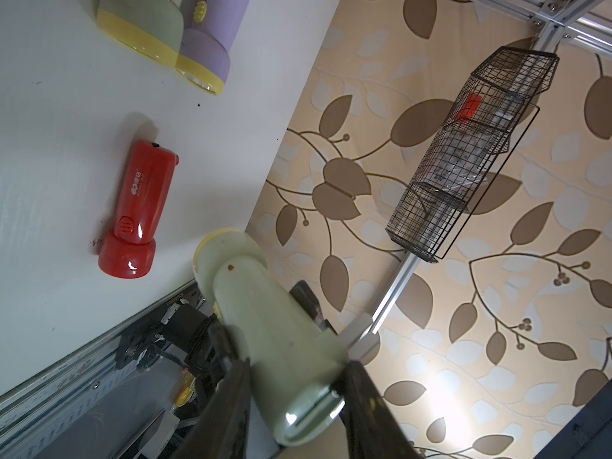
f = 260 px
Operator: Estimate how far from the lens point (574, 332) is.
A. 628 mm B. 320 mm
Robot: A
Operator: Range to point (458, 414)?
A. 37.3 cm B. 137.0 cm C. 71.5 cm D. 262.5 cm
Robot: C
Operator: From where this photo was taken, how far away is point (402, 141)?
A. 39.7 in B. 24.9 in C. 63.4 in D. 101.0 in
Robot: B
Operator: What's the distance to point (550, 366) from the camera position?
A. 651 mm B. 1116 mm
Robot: A
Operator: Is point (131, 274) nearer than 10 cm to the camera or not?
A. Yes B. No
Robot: B
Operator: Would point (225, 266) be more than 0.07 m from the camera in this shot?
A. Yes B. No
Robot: A
